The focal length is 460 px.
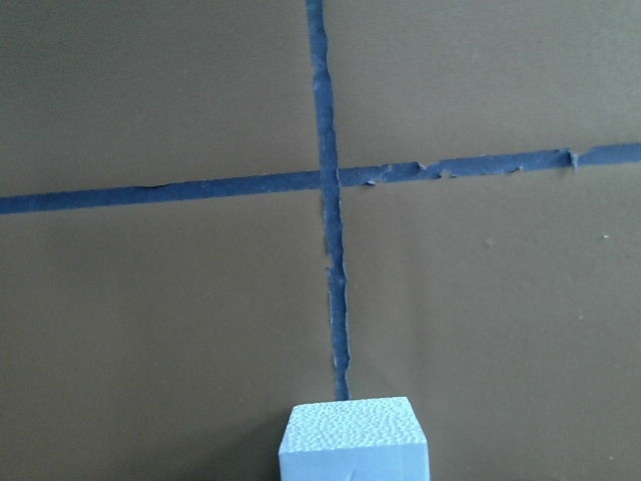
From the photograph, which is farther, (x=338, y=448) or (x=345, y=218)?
(x=345, y=218)

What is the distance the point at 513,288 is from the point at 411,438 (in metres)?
0.10

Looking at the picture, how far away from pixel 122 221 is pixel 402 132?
15.9 centimetres

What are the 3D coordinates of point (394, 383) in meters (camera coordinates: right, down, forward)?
(0.038, 0.076, 0.243)

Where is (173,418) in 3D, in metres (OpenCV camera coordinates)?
(-0.080, 0.097, 0.249)

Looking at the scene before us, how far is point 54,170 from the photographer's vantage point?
0.26 m

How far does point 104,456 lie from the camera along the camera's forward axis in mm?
251

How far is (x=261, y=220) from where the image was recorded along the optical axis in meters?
0.25

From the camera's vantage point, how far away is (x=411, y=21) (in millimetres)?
248

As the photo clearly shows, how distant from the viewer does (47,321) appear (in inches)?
10.02

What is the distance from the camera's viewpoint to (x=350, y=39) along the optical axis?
0.25m

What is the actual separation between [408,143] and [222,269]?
0.12m

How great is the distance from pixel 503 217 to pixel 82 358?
0.782 ft

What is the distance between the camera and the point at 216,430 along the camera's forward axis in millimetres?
248

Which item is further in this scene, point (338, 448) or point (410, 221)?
point (410, 221)

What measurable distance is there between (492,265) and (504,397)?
6.9 cm

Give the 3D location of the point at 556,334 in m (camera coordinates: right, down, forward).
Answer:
(0.121, 0.049, 0.239)

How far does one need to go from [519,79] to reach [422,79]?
5.1 cm

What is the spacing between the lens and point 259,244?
0.25 metres

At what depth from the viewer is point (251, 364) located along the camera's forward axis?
248 millimetres

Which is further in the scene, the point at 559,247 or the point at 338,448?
the point at 559,247
